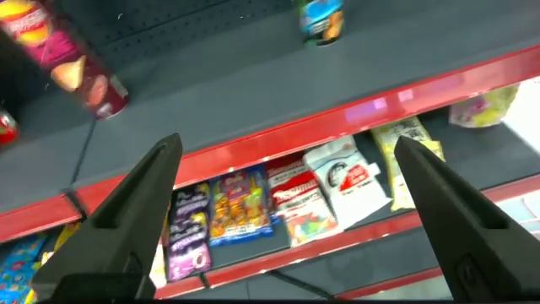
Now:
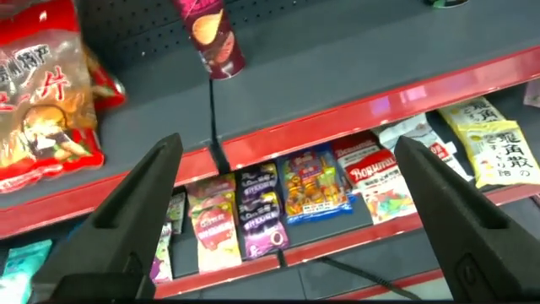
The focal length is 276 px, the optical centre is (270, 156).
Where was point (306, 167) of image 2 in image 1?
[235, 188]
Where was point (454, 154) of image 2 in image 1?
[375, 176]
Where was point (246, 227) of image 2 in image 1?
[174, 248]
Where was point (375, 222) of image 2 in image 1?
[293, 245]
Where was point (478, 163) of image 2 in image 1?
[397, 185]
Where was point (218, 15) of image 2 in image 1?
[79, 62]
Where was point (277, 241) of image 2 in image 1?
[199, 264]
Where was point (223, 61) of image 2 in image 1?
[97, 103]
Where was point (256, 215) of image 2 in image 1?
[184, 236]
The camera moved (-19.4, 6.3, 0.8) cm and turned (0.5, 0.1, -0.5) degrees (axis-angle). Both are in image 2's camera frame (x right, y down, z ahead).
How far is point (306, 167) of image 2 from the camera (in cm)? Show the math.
Same point in image 1: (235, 188)
Lens distortion: small
Corrected for the turn = (235, 188) rotated by (-0.5, -0.1, 0.5) degrees = (234, 190)
Parallax in x = 234 - 306 = -72 px
Pixels from centre = 234 - 270 = -36 px
Depth = (focal length · move right - pixels from centre · move ahead) / parallax = (276 · (-19.4) - (-36) · 0.8) / (-72) = (-5354.4 - (-28.8)) / (-72) = -5325.6 / (-72) = 74.0 cm
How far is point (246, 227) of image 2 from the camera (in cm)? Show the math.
Same point in image 1: (174, 248)
Lens distortion: small
Corrected for the turn = (174, 248) rotated by (-0.5, -0.1, 0.5) degrees = (172, 250)
Parallax in x = 172 - 246 = -74 px
Pixels from centre = 172 - 270 = -98 px
Depth = (focal length · move right - pixels from centre · move ahead) / parallax = (276 · (-19.4) - (-98) · 0.8) / (-74) = (-5354.4 - (-78.4)) / (-74) = -5276 / (-74) = 71.3 cm
